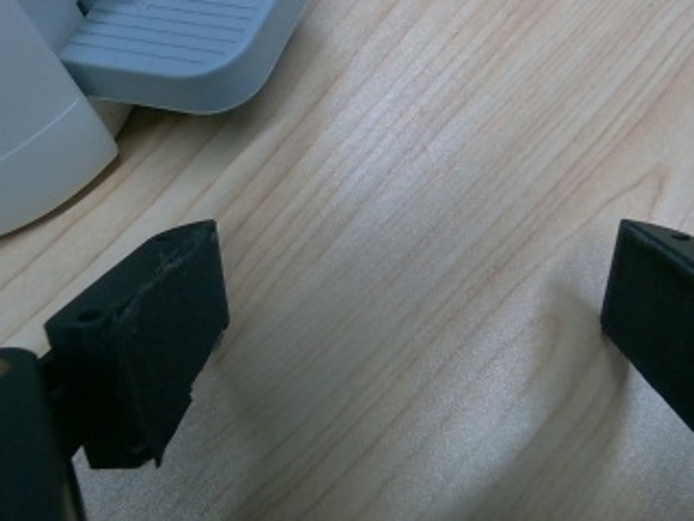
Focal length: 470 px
1. The spot at x=612, y=94 nearer to the lens than the spot at x=677, y=365?
(A) Yes (B) No
(B)
2. Estimate depth: the spot at x=5, y=252.
(A) 11.4 centimetres (B) 5.5 centimetres
(A)
3. For this image, determine the depth of the spot at x=9, y=70.
(A) 4.9 centimetres (B) 8.8 centimetres
(B)
